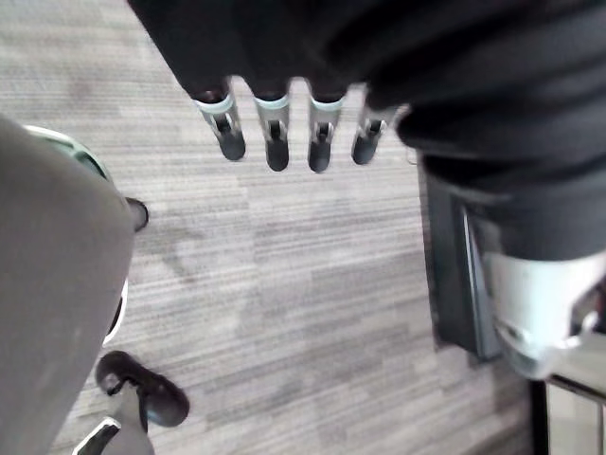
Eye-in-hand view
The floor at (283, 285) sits 25.0 in from the camera.
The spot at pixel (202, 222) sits 22.7 in from the camera.
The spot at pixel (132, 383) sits 20.0 in from the camera.
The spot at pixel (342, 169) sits 27.2 in from the camera.
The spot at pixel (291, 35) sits 2.6 in from the camera.
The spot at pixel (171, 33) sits 2.7 in from the camera.
